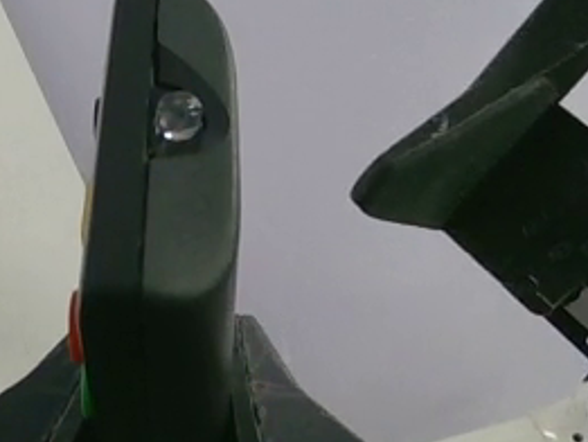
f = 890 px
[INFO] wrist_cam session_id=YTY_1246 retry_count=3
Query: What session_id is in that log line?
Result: YTY_1246
Query: Tell me the distance from the camera to point column 210, row 68. (Unit: millimeters) Roughly is fine.
Result: 96 mm.
Query: nearer the camera? point column 59, row 140 or the slim black rectangular remote control near column 165, row 127
Result: The slim black rectangular remote control near column 165, row 127.
Query: how far behind point column 102, row 204, depth-wise, is point column 21, row 149? (Unit: millimeters) Roughly is fine.
Result: 636 mm.
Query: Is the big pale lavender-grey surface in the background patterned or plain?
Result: Plain, no obvious pattern
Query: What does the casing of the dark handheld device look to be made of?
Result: It looks like hard plastic.
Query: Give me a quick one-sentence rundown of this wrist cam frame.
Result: A dark remote control with a clear bulb at its end and coloured buttons along one side is held upright close to the camera, with dark gripper parts around it and a pale, plain surface behind.
Query: How far are the slim black rectangular remote control near column 165, row 127 and point column 59, row 140 from each other? (Unit: millimeters) Roughly is fine.
Result: 762 mm.
